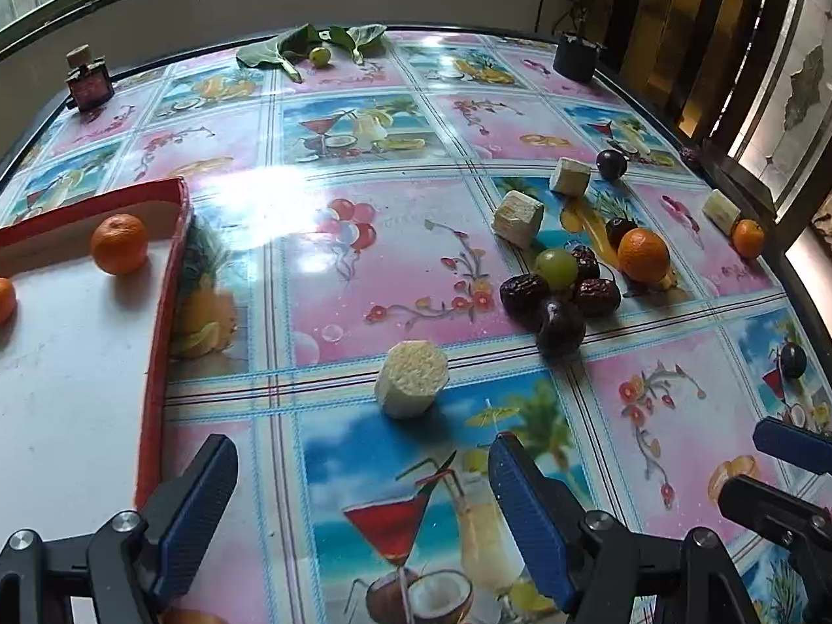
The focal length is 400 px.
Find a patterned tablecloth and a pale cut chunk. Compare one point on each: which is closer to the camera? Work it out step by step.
Patterned tablecloth: pixel (407, 230), depth: about 23.7 cm
Pale cut chunk: pixel (410, 379), depth: about 15.7 cm
Comparison: 15.7 < 23.7
Closer: pale cut chunk
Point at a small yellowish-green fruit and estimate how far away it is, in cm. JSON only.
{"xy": [320, 55], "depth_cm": 37.8}
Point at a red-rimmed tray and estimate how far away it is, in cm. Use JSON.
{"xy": [159, 309], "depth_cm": 16.9}
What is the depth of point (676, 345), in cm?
19.4
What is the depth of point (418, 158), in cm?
27.8
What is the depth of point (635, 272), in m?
0.207
